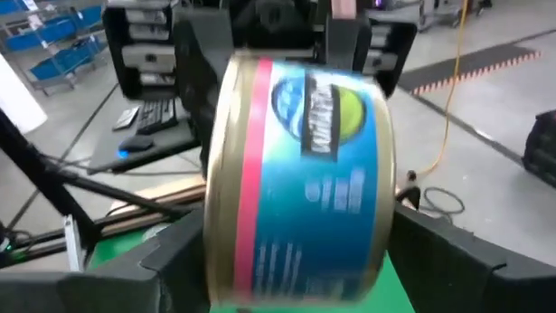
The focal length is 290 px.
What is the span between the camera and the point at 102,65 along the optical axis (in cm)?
571.9

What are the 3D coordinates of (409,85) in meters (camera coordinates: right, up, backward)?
(1.305, 0.701, -2.890)

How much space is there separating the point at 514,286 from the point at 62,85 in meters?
6.182

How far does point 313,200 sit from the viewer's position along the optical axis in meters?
0.077

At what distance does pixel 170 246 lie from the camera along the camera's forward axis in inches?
2.75

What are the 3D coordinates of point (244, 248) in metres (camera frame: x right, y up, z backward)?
(-0.009, -0.024, -0.078)

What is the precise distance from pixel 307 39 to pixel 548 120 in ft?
6.376

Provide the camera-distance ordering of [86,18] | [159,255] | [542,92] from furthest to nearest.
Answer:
[86,18] > [542,92] > [159,255]

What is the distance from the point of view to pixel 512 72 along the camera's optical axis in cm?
269.3

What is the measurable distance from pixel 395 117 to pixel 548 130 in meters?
1.070

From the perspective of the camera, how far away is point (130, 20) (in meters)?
0.164

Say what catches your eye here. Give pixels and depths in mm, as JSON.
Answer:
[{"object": "tin", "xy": [296, 177], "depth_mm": 77}]

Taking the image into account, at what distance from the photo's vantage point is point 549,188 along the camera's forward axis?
5.200 feet

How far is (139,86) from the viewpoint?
0.183 m

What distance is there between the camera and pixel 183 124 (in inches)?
41.21

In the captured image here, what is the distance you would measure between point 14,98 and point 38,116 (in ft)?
1.034

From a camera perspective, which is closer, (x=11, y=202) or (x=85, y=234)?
(x=85, y=234)

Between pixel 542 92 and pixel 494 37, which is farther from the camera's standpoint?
pixel 494 37
